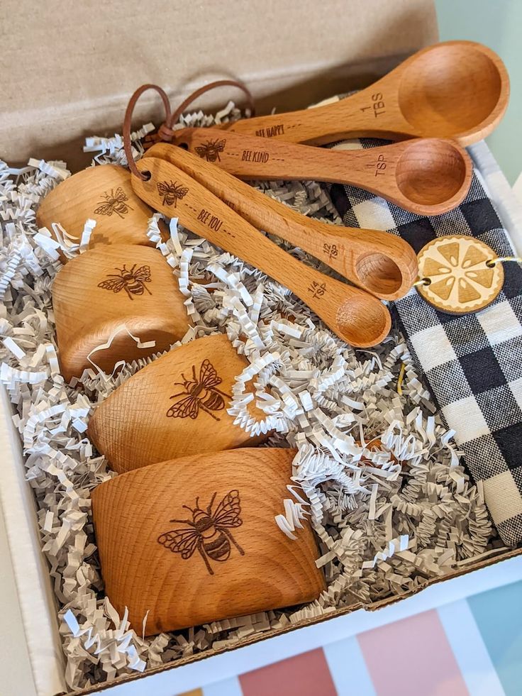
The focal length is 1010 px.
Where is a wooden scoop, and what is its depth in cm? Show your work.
Position in the image: (363, 169)
Edge pixels: (176, 143), (469, 181)
Apparent size = √((469 − 176)² + (181 − 143)²) = 295 px
Physical size ≈ 12.5 cm
Depth = focal length × physical size / apparent size = 1010 × 12.5 / 295 = 42.8 cm
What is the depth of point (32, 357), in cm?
40.0
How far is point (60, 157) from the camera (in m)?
0.460
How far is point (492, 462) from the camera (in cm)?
39.4
